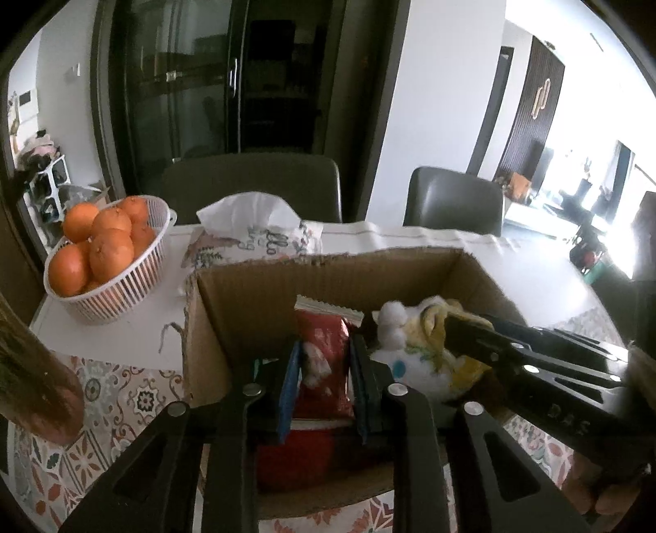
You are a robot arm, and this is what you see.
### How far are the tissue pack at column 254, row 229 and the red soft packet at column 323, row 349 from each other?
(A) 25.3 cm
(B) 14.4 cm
(A)

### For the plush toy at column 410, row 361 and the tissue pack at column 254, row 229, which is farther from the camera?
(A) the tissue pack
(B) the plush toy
(A)

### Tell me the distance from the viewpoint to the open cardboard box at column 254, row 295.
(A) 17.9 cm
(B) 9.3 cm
(A)

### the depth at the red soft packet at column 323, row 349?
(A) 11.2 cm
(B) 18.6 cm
(A)

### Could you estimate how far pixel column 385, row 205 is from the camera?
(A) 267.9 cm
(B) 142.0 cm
(B)

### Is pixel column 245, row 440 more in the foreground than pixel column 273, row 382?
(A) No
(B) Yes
(B)

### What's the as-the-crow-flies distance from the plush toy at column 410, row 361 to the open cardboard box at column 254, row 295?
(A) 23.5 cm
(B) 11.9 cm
(B)

